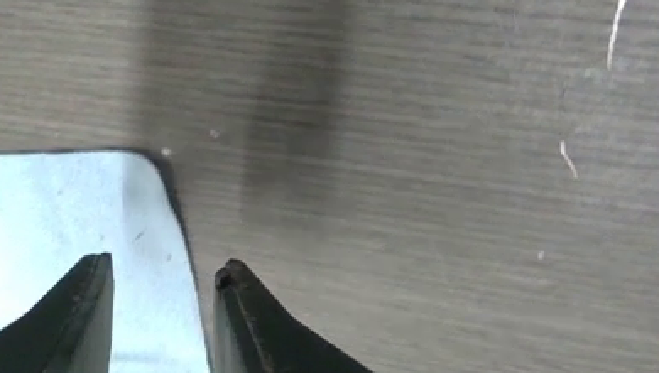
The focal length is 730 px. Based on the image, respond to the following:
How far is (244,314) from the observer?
0.106 meters

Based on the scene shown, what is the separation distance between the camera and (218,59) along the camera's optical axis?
5.53 inches

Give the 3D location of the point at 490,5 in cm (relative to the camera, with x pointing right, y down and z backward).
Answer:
(2.6, -3.1, -13.2)

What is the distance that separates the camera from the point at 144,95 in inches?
5.72

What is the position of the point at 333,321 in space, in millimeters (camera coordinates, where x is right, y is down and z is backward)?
(0, 31, -173)

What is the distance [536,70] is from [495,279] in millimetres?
47

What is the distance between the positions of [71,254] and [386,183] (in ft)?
0.251

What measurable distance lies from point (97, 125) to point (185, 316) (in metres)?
0.054

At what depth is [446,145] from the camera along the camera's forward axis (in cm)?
14.7

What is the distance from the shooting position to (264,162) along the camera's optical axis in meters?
0.152

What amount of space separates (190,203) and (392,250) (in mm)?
44

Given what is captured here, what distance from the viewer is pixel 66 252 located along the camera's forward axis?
169mm

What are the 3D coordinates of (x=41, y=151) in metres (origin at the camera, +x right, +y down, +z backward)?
(-0.064, -0.008, -0.154)

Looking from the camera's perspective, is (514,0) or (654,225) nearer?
(514,0)

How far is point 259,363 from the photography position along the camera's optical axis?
0.089 metres

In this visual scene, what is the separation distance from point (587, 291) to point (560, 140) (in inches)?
1.41

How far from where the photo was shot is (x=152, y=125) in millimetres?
149

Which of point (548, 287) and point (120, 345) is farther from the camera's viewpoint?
point (120, 345)

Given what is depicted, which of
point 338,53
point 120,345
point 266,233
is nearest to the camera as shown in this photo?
point 338,53

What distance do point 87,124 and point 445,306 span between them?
0.286 ft

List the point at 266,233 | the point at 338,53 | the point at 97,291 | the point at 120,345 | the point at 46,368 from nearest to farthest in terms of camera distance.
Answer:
the point at 46,368 → the point at 97,291 → the point at 338,53 → the point at 266,233 → the point at 120,345

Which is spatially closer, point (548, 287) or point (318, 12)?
point (318, 12)

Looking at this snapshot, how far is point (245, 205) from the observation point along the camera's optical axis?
0.158 m
